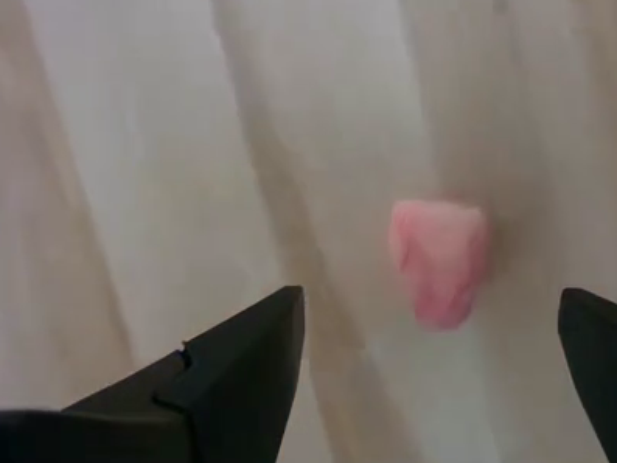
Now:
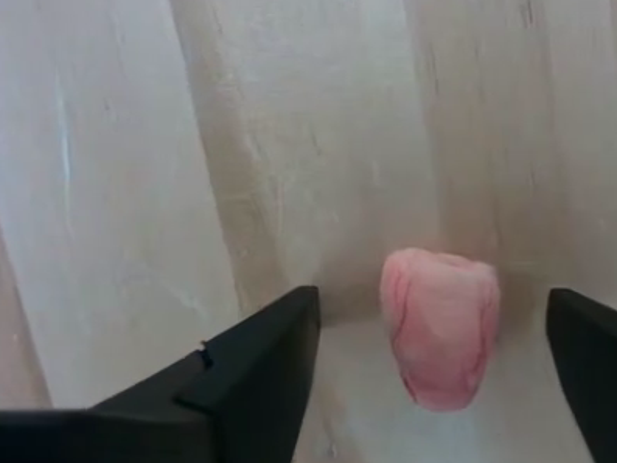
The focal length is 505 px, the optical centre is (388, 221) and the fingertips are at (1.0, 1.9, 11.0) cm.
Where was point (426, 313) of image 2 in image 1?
[425, 251]
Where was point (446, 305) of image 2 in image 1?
[441, 244]
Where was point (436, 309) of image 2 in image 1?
[433, 248]
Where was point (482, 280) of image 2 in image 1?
[470, 222]
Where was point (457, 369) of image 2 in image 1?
[454, 294]
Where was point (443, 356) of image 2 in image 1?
[441, 285]
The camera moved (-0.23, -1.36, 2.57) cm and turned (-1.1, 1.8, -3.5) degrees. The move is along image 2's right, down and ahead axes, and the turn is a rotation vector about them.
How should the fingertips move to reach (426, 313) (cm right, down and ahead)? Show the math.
In image 1: (425, 251)
Lens distortion: small
Without the rotation = (425, 251) rotated by (1.1, -1.8, 3.5) degrees = (407, 243)
Disparity in y = 243 - 313 = -70 px
Pixels from centre = 243 - 221 = 22 px
Depth = (focal length * move down - pixels from centre * move ahead) / disparity = (505 * (-1.36) - 22 * 2.57) / (-70) = (-686.8 - 56.54) / (-70) = -743.34 / (-70) = 10.6 cm
Right of the camera = (x - centre x) * depth / focal length = (426 - 388) * 10.6 / 505 = 0.8 cm
Down from the camera = (y - centre y) * depth / focal length = (313 - 221) * 10.6 / 505 = 1.9 cm
From the fingertips = (right, down, depth) - fingertips = (0.8, 1.9, 10.6) - (1.0, 1.9, 11.0) = (-0.2, 0.0, -0.4) cm
Would closing now pinch that exact spot? yes
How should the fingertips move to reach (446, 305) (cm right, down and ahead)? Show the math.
In image 1: (441, 244)
Lens distortion: small
Without the rotation = (441, 244) rotated by (1.1, -1.8, 3.5) degrees = (424, 237)
Disparity in y = 237 - 305 = -68 px
Pixels from centre = 237 - 221 = 16 px
Depth = (focal length * move down - pixels from centre * move ahead) / disparity = (505 * (-1.36) - 16 * 2.57) / (-68) = (-686.8 - 41.12) / (-68) = -727.92 / (-68) = 10.7 cm
Right of the camera = (x - centre x) * depth / focal length = (446 - 388) * 10.7 / 505 = 1.2 cm
Down from the camera = (y - centre y) * depth / focal length = (305 - 221) * 10.7 / 505 = 1.8 cm
From the fingertips = (right, down, depth) - fingertips = (1.2, 1.8, 10.7) - (1.0, 1.9, 11.0) = (0.2, -0.1, -0.3) cm
Would closing now pinch that exact spot? yes
